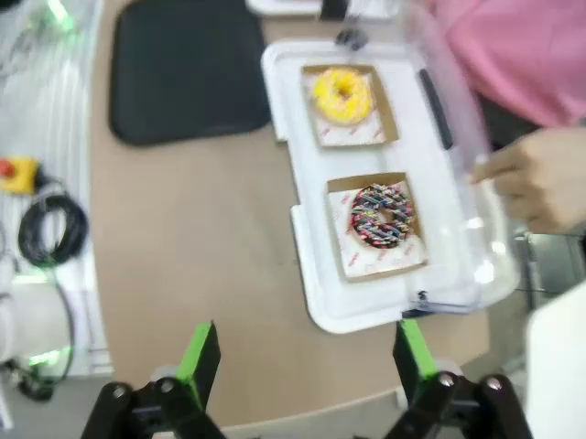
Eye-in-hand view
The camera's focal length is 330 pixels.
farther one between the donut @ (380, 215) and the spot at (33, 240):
the spot at (33, 240)
